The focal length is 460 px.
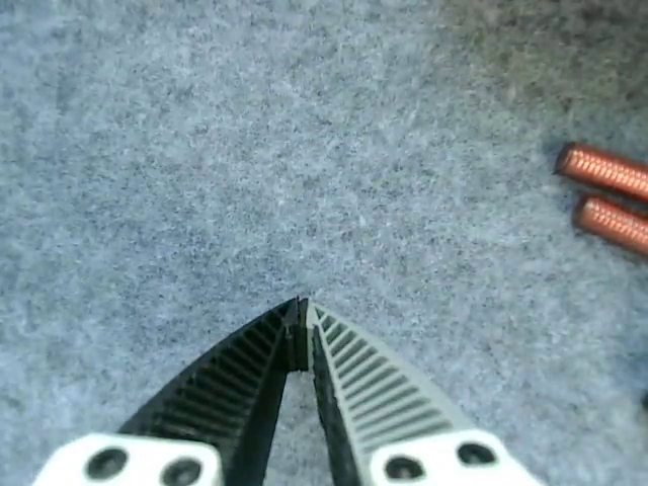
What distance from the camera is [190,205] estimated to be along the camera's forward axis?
0.130 meters

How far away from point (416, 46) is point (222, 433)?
4.26 inches

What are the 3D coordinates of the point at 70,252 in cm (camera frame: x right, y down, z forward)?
(-7.3, 0.3, 13.3)

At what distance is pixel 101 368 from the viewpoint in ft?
0.436

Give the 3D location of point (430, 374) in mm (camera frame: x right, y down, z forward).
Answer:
(30, 37, 129)

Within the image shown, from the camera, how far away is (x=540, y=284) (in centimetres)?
12.7

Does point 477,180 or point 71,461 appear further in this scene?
point 477,180

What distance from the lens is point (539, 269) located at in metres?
0.127

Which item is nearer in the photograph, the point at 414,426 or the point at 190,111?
the point at 414,426

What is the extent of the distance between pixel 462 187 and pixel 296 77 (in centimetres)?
5.6

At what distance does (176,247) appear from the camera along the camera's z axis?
13.1 centimetres

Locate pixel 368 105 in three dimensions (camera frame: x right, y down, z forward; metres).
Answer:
(0.012, -0.038, 0.127)

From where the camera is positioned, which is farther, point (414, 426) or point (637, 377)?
point (637, 377)

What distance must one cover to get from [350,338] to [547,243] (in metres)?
0.063

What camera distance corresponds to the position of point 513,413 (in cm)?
12.8

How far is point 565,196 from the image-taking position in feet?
0.413

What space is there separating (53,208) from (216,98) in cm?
5.7

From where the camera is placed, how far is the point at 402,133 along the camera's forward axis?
0.127m

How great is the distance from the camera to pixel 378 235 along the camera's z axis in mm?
128

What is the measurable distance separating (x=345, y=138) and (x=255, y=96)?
0.028 metres

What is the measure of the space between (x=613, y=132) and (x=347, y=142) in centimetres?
7.2
